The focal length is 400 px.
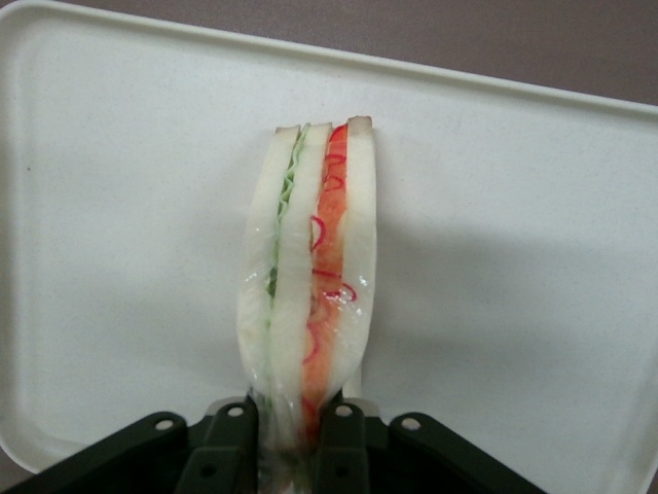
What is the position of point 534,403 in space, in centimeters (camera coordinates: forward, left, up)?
(22.4, -11.4, -8.6)

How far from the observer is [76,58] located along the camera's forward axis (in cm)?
19.8

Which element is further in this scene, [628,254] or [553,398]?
[553,398]

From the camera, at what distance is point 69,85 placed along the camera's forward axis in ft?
0.660

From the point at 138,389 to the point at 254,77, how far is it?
0.628 ft

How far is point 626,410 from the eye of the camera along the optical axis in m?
0.221

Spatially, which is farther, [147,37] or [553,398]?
[553,398]

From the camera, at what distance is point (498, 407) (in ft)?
0.741

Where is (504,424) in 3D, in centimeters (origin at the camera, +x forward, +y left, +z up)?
(22.8, -9.9, -9.9)

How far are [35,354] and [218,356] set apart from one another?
11.3 centimetres

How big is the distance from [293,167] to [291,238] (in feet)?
0.116

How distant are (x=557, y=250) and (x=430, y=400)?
0.352ft

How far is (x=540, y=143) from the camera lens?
7.57 inches

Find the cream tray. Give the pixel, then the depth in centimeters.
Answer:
[535, 237], 20.3 centimeters

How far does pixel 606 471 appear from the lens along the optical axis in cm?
23.0

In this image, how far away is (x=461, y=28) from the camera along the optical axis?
7.22 inches

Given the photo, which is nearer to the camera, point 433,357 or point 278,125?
point 278,125

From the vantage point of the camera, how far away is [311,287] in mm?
128

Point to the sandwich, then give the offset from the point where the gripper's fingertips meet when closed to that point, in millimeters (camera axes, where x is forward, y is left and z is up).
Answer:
(309, 268), offset (-34, -5, 47)
